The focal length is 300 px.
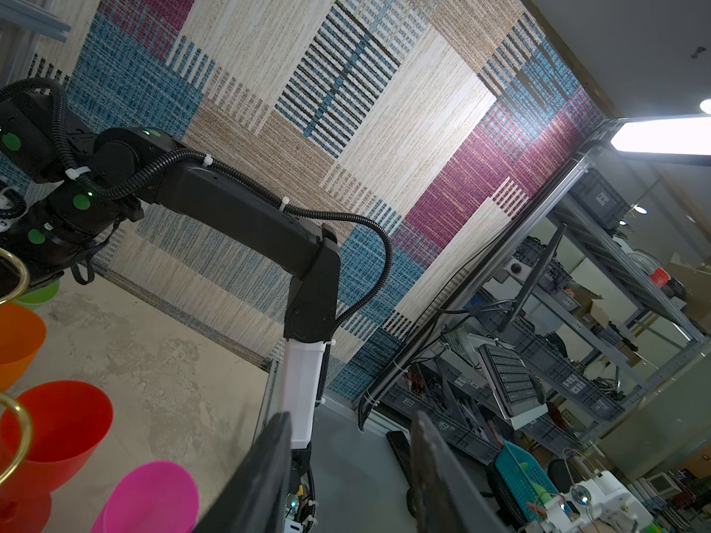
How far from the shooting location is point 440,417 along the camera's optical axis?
98.68 inches

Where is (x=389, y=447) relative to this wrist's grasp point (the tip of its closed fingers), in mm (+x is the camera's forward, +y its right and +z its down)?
(761, 96, 428)

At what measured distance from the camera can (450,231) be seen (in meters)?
0.735

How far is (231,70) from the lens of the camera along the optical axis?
1.859ft

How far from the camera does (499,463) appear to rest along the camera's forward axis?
1.343 m

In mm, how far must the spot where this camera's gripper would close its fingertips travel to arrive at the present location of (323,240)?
279

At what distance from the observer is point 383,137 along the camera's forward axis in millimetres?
634

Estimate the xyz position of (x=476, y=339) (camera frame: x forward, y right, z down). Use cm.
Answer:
(73.8, 29.3, 16.5)

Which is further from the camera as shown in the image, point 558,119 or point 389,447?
point 389,447

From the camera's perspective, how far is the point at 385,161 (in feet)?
2.146

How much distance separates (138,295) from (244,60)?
56.2 centimetres

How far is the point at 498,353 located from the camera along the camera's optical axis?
0.760 m

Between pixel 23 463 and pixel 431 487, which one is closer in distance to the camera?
pixel 431 487

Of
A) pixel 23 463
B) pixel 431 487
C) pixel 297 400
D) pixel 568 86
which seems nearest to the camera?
pixel 431 487

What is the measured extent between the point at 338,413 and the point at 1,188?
764 millimetres

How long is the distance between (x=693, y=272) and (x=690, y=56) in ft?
5.374

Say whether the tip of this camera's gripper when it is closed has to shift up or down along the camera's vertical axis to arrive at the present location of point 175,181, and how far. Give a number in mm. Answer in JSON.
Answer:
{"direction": "up", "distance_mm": 132}

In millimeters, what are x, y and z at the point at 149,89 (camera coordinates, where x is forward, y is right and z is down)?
(569, -405, -327)

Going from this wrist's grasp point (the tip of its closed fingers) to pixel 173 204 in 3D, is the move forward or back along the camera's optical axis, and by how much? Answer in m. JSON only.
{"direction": "forward", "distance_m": 0.221}

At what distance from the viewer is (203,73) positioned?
56.5 cm

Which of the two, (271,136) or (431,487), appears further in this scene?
(271,136)

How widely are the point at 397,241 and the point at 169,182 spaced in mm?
516

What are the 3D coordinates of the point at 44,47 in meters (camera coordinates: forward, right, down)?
(0.531, -0.581, -0.384)

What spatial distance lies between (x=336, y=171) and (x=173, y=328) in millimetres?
494

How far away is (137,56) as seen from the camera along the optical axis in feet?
1.795

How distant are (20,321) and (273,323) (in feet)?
1.576

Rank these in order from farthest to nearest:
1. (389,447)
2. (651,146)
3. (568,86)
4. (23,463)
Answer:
(389,447) → (568,86) → (651,146) → (23,463)
